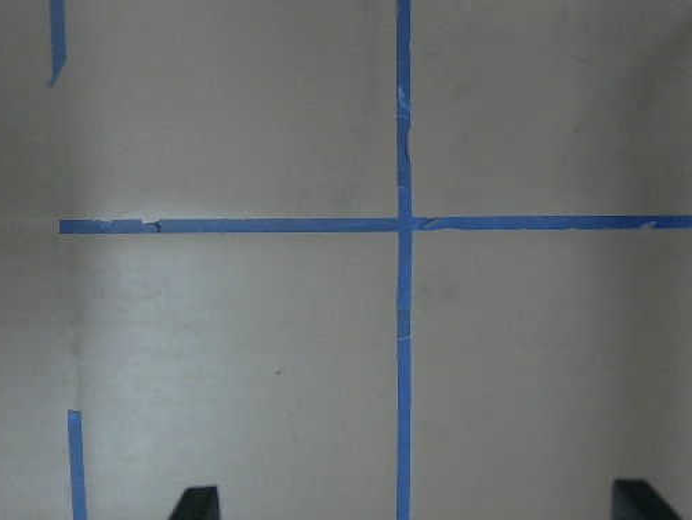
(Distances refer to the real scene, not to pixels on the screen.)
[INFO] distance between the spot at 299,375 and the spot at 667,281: 282 mm
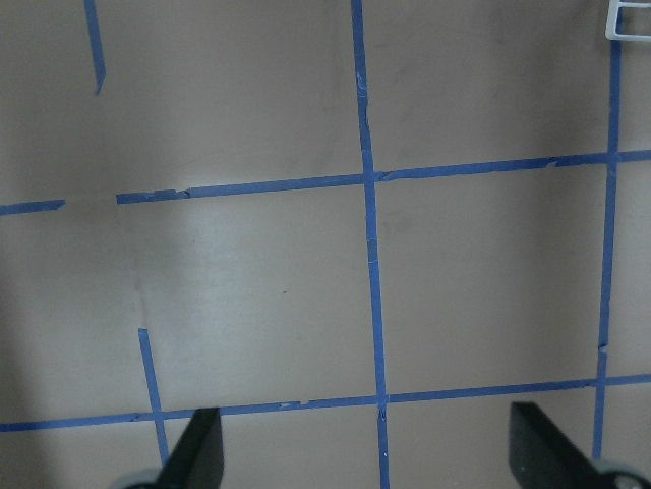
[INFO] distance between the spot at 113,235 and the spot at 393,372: 324 mm
